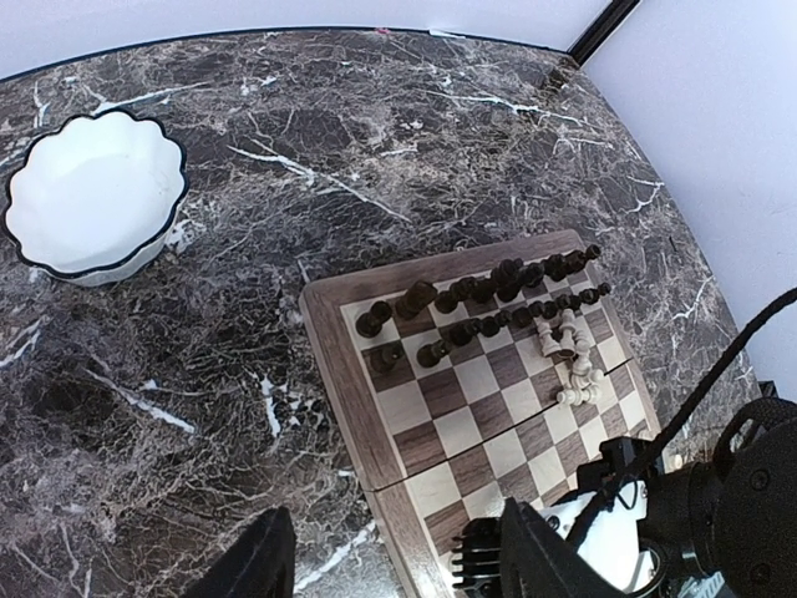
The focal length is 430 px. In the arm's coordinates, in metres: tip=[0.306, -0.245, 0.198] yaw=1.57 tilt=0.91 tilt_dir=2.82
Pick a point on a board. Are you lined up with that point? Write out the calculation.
Board: at (446, 439)
Going straight down, the gripper lands at: (288, 498)
Gap right in the picture ~ 0.100 m
Gap up in the picture ~ 0.040 m
Picture right, in the arm's axes = (cos(yaw), sin(yaw)) = (cos(1.57), sin(1.57)) = (0.001, 1.000)
Picture up, in the arm's axes = (-sin(yaw), cos(yaw)) = (-1.000, 0.001)
Move = gap right * picture right + gap up * picture up = 0.100 * (0.001, 1.000) + 0.040 * (-1.000, 0.001) = (-0.040, 0.100) m
Target = tip + move = (0.306, -0.245) + (-0.040, 0.100) = (0.266, -0.145) m
Distance to move = sqrt((-0.040)**2 + 0.100**2) = 0.108 m
Lined up (within 0.02 m)? 0.108 >= 0.02, so no
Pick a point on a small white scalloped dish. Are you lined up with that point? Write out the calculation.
Small white scalloped dish: at (97, 189)
Going straight down, the gripper lands at: (288, 498)
Gap right in the picture ~ -0.171 m
Gap up in the picture ~ 0.203 m
Picture right, in the arm's axes = (cos(yaw), sin(yaw)) = (cos(1.57), sin(1.57)) = (0.001, 1.000)
Picture up, in the arm's axes = (-sin(yaw), cos(yaw)) = (-1.000, 0.001)
Move = gap right * picture right + gap up * picture up = -0.171 * (0.001, 1.000) + 0.203 * (-1.000, 0.001) = (-0.203, -0.171) m
Target = tip + move = (0.306, -0.245) + (-0.203, -0.171) = (0.103, -0.416) m
Distance to move = sqrt((-0.203)**2 + (-0.171)**2) = 0.265 m
Lined up (within 0.02 m)? 0.265 >= 0.02, so no
